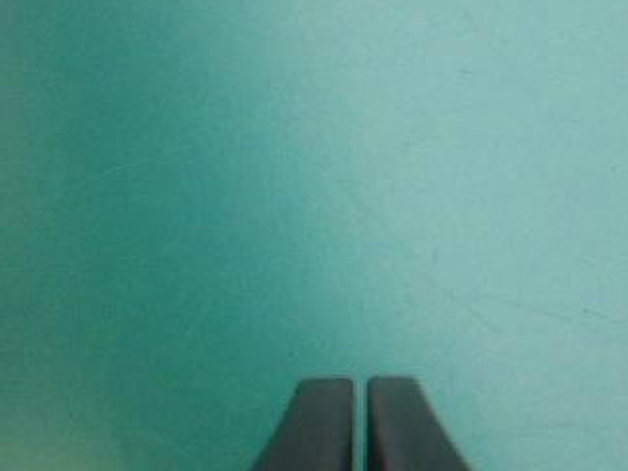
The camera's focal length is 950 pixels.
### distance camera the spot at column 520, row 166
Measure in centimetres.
36.7 cm

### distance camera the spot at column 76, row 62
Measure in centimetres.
39.1 cm

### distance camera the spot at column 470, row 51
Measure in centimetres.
37.7 cm

